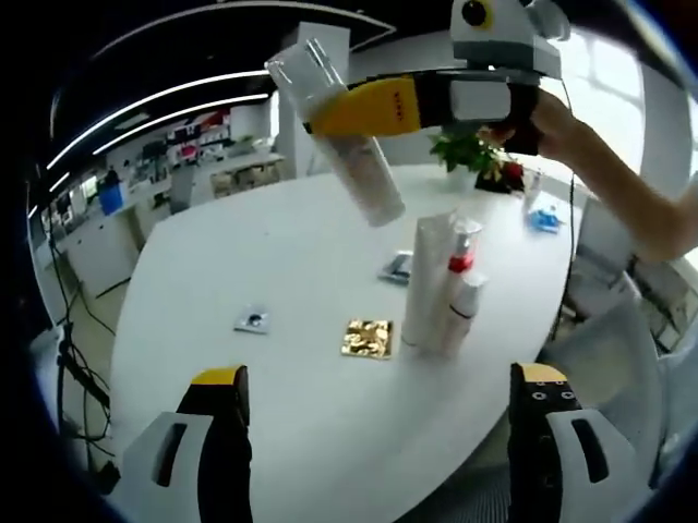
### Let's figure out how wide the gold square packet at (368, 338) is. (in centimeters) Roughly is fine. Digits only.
6

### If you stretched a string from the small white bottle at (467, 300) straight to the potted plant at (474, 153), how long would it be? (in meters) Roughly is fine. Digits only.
0.88

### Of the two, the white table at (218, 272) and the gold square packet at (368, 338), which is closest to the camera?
gold square packet

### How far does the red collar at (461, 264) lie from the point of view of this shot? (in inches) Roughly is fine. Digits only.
9

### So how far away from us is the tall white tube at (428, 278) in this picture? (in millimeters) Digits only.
200

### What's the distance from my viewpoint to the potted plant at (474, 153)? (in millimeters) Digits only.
831

